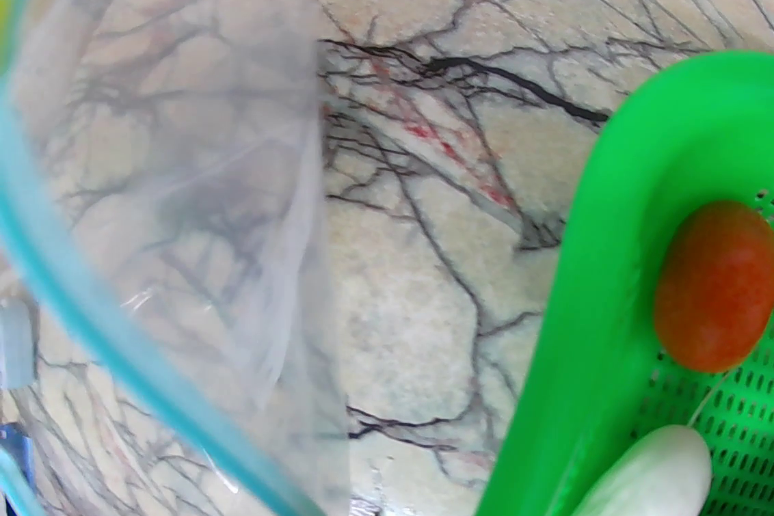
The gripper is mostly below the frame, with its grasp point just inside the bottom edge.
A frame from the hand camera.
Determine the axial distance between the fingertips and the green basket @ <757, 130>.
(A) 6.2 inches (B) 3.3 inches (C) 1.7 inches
C
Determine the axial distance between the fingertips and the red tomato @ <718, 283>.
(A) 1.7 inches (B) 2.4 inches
A
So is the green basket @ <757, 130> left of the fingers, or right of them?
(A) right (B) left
A
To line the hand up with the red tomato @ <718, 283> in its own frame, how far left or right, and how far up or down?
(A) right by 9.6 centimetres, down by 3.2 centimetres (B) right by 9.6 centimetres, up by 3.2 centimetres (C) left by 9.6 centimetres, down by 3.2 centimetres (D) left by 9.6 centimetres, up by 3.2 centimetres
B
